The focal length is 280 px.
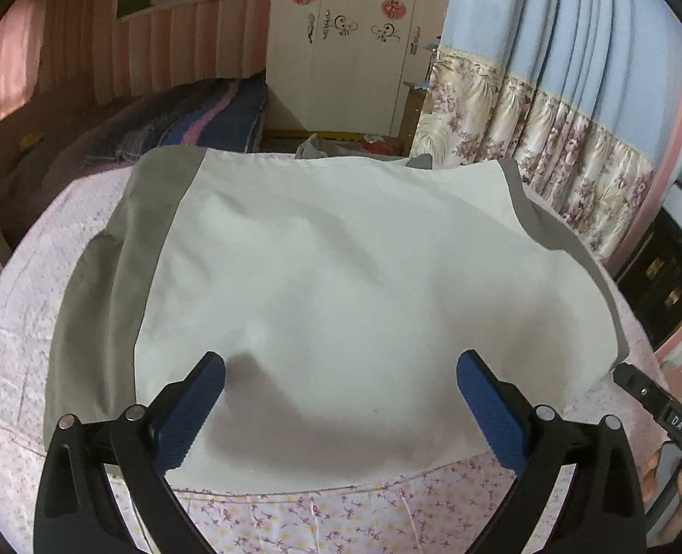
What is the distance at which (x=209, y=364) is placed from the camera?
0.103 m

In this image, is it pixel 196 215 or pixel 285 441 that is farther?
pixel 196 215

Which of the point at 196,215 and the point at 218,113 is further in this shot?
the point at 218,113

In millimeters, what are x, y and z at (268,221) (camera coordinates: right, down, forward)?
(-57, -44, 216)

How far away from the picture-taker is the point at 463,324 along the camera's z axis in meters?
0.185

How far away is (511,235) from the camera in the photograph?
0.890ft

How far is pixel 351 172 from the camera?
11.50 inches

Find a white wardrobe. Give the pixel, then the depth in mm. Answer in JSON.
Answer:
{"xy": [352, 55], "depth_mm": 1906}

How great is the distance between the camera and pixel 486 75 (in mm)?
372

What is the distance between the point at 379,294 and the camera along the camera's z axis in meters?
0.188

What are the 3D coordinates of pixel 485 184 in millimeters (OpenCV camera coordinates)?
(187, -119, 318)

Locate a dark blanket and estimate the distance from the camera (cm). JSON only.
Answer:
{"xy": [164, 124], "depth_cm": 112.1}

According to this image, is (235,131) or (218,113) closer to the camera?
(235,131)

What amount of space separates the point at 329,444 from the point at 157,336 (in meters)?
0.118

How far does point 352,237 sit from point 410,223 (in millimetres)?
64

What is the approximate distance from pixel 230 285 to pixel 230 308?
0.061ft

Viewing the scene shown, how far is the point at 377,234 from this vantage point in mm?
232

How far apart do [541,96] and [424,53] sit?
7.346 feet

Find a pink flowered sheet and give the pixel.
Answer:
(320, 532)

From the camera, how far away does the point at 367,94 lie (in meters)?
2.203
